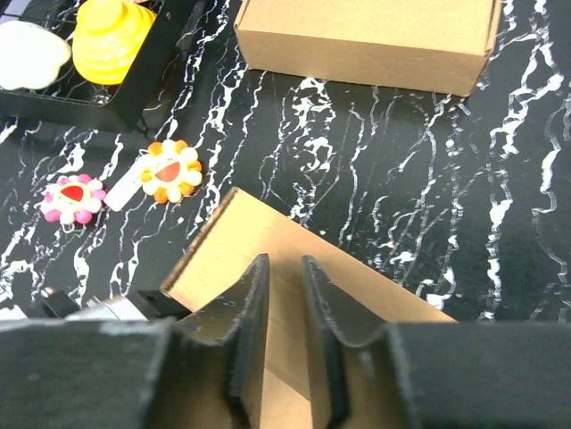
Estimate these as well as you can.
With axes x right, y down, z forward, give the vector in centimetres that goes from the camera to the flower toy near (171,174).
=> (-12.8, -4.7, 38.0)
